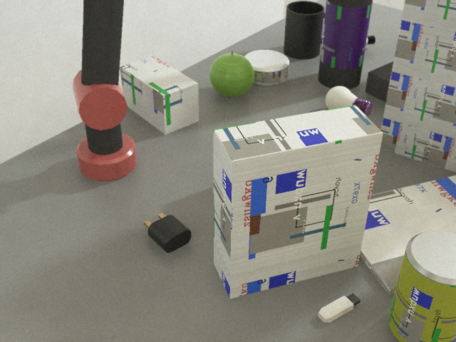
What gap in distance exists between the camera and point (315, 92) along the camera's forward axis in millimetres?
1063

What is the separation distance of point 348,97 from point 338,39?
0.11m

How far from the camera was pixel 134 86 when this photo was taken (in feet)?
3.17

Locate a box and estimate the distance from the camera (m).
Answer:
(291,197), 0.617 m

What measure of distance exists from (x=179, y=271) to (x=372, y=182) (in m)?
0.24

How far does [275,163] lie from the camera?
1.913ft

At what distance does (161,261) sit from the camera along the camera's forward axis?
722 millimetres

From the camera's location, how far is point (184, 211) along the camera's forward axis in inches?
31.42

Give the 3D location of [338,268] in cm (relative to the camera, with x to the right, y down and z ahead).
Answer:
(12.9, 11.4, 70.8)

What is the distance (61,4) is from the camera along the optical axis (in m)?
1.04

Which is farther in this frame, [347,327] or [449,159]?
[449,159]

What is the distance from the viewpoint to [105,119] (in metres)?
0.80

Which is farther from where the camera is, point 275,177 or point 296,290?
point 296,290

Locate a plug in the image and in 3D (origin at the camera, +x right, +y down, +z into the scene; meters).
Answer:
[338,308], at (0.119, 0.149, 0.655)

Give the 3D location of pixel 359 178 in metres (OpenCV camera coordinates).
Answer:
(0.138, 0.008, 0.633)

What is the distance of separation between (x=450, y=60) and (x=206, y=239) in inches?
15.55

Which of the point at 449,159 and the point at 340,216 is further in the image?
the point at 449,159

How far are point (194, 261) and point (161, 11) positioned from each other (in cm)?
68.4

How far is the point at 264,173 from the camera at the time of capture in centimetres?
58.6
